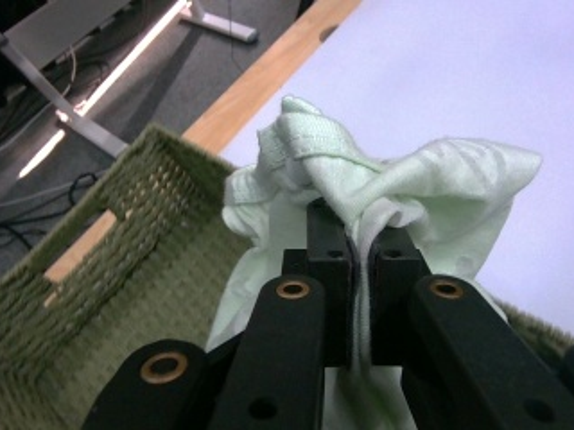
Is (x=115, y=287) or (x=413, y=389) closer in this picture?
(x=413, y=389)

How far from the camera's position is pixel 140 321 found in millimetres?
404

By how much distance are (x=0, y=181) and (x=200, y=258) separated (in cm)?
163.3

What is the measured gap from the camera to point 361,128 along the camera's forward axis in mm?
474

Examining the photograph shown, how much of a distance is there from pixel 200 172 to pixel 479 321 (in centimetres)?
36.7

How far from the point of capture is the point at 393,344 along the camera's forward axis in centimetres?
8.3

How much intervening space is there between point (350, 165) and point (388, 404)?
2.35 inches

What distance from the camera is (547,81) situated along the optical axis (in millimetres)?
440

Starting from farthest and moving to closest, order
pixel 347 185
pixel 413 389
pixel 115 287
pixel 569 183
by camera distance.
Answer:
pixel 115 287
pixel 569 183
pixel 347 185
pixel 413 389

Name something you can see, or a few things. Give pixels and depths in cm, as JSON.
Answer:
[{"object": "basket", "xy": [65, 303], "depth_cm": 38.6}, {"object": "cloth", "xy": [397, 189], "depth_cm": 10.1}]

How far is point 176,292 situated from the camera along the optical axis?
412 millimetres

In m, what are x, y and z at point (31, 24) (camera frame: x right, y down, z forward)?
(-0.931, -0.699, 1.474)

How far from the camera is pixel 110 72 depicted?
6.168 ft

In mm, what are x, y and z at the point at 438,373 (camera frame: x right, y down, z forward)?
(26, 27, 64)

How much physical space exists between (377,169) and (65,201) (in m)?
1.634

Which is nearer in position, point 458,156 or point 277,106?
point 458,156

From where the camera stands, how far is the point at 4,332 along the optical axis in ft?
1.169

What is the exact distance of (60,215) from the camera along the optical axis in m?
1.468
